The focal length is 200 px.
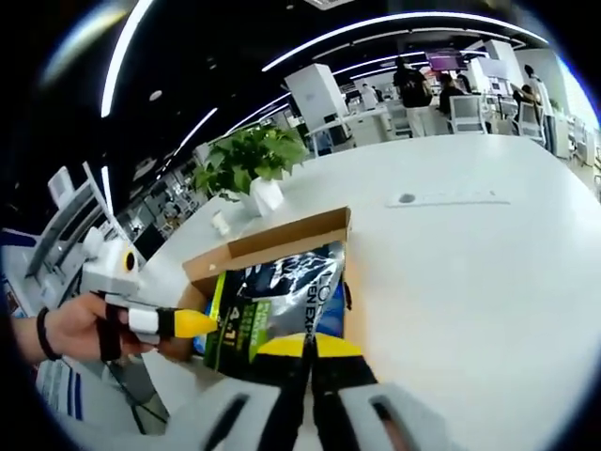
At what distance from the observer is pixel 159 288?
24.05 inches

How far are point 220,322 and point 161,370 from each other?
0.324m

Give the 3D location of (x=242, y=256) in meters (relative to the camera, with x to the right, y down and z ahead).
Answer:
(-0.157, 0.034, 0.450)

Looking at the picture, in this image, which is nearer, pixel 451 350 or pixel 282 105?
pixel 451 350

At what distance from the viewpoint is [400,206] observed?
38.9cm

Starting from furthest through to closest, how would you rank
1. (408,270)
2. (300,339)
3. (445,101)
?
(445,101) > (408,270) > (300,339)

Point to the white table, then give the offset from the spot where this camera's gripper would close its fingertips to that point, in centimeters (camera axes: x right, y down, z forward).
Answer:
[470,272], offset (20.9, -1.3, 7.6)

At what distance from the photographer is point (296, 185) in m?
0.789

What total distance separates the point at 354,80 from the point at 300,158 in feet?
20.379

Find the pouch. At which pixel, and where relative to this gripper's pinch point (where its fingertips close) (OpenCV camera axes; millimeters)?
(282, 301), offset (-31, -11, 14)

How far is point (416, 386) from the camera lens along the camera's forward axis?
13.9cm

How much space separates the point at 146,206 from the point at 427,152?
6656mm

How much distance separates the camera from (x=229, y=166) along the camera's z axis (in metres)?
0.522

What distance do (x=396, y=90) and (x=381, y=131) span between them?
0.833 m

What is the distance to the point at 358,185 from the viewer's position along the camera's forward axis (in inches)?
21.68

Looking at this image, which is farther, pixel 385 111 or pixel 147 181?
pixel 147 181

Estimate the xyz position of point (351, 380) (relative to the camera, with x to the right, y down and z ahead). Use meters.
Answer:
(0.017, 0.055, 0.063)

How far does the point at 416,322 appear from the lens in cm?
19.7

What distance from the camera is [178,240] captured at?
3.451ft
